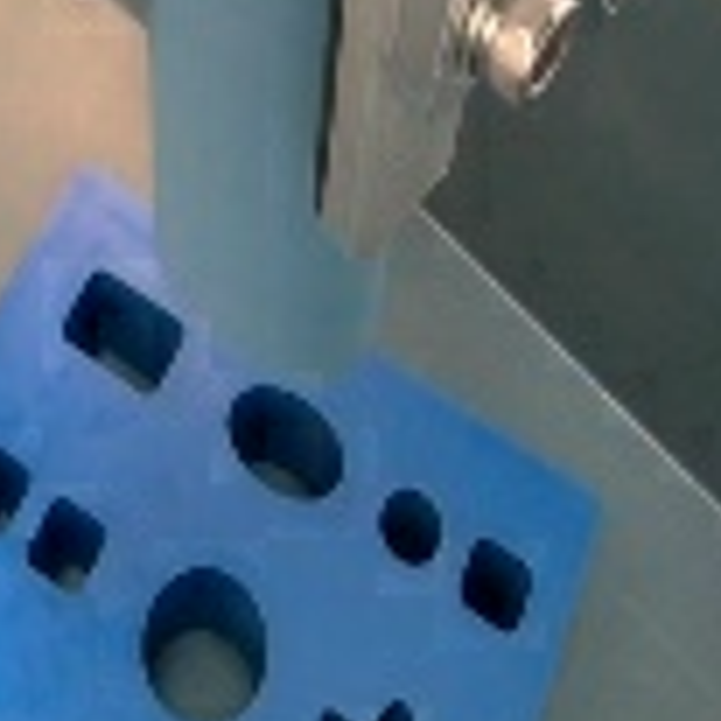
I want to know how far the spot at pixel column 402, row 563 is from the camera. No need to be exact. 40 cm
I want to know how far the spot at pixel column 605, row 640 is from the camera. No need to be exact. 46 cm
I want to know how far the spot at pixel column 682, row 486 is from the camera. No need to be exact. 49 cm
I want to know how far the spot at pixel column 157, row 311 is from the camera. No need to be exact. 43 cm
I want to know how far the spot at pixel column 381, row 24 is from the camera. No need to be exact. 11 cm
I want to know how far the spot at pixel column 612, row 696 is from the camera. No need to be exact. 45 cm
